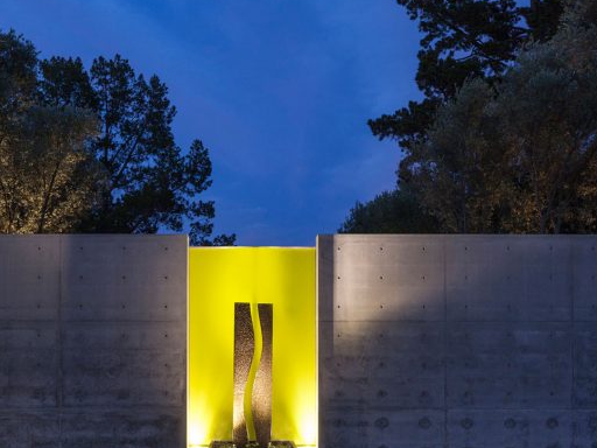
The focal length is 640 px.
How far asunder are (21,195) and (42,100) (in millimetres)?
7418

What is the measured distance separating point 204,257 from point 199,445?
9.00 feet

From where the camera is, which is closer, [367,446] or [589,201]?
[367,446]

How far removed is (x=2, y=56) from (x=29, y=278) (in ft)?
25.4

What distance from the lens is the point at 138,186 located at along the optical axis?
78.3ft

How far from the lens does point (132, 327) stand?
28.3 ft

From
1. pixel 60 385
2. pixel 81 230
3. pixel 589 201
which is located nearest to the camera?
pixel 60 385

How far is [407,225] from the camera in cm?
1876

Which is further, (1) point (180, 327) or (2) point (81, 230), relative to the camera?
(2) point (81, 230)

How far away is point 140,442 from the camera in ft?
27.6

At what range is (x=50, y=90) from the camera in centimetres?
2297

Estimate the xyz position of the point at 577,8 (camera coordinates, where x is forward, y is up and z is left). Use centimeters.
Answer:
(770, 240, -312)

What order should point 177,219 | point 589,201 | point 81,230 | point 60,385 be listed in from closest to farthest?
point 60,385, point 589,201, point 81,230, point 177,219

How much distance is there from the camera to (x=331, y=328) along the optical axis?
29.0 feet

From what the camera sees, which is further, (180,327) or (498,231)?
(498,231)

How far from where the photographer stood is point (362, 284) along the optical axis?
895cm

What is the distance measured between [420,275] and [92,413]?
16.1ft

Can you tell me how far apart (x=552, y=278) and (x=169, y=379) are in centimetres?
545

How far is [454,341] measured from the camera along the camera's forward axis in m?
8.89

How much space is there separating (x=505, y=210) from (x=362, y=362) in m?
7.56

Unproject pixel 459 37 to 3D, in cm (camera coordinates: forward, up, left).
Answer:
(1916, 525, -456)

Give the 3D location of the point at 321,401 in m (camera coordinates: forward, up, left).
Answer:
(8.71, -2.46, -0.31)

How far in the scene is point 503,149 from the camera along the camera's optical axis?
45.1 feet
